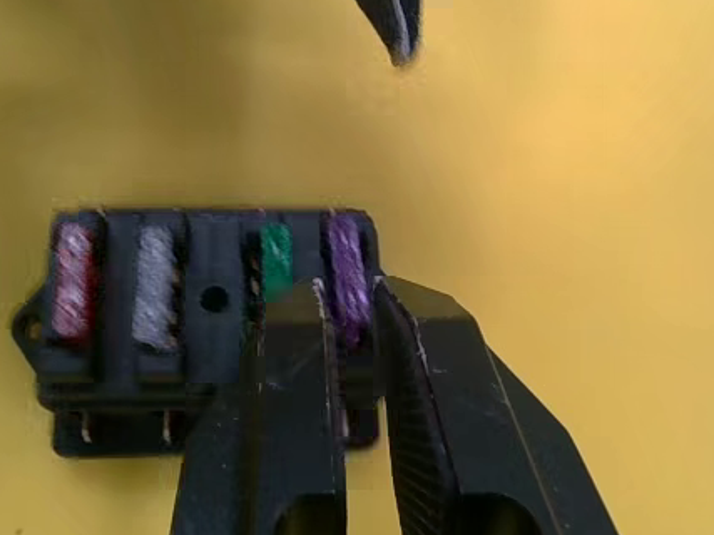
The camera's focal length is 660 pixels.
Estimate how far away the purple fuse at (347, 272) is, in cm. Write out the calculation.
Physical size ≈ 2.6 cm
Opposite edges: (340, 215), (356, 344)
Size in the image = √((356 − 340)² + (344 − 215)²) = 130 px
Distance = focal length × physical size / size in the image = 660 × 2.6 / 130 = 13.2 cm
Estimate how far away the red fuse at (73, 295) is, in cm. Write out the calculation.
Physical size ≈ 2.2 cm
Opposite edges: (71, 343), (78, 222)
Size in the image = √((78 − 71)² + (343 − 222)²) = 121 px
Distance = focal length × physical size / size in the image = 660 × 2.2 / 121 = 12.0 cm
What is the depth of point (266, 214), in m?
0.130
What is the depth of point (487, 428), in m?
0.066
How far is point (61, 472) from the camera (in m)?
0.124
